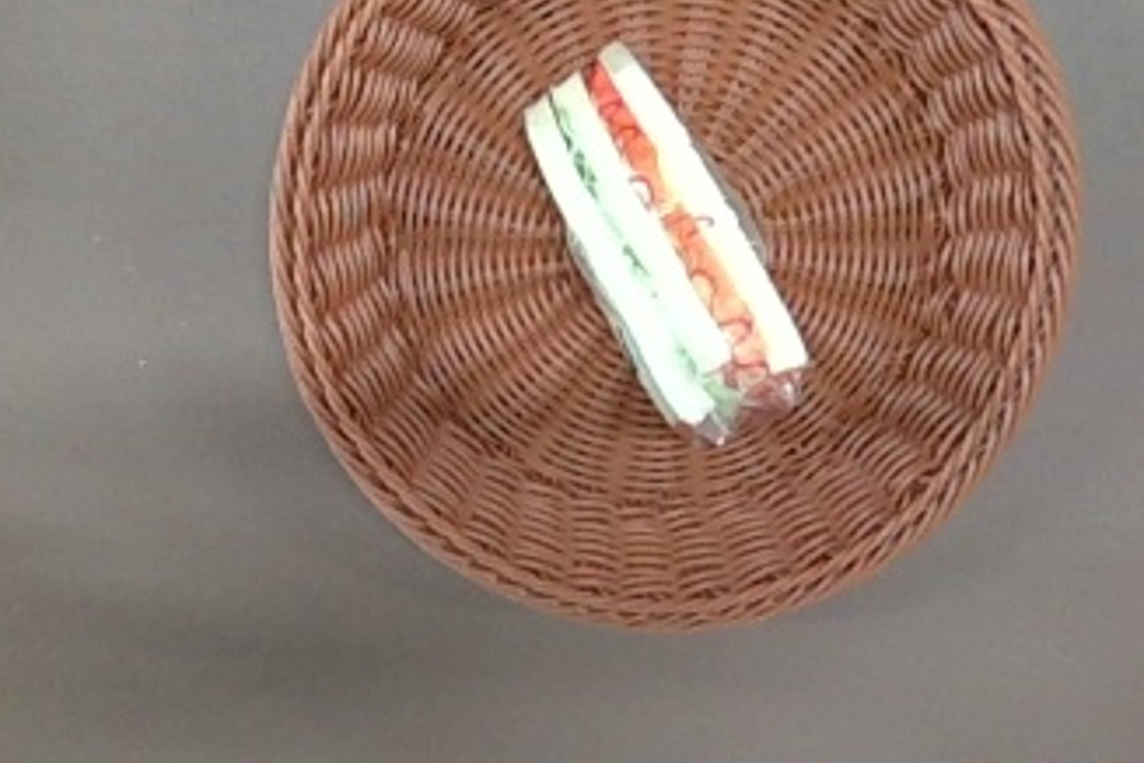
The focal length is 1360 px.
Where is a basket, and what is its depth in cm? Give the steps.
Location: (837, 40)
Endpoints: (274, 218), (1075, 218)
Size in pixels = 1075 - 274 = 801 px
Physical size ≈ 28.8 cm
Distance = focal length × physical size / size in pixels = 1360 × 28.8 / 801 = 48.9 cm
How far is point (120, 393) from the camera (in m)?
0.57
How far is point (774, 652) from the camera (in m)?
0.60
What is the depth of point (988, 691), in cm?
60.5
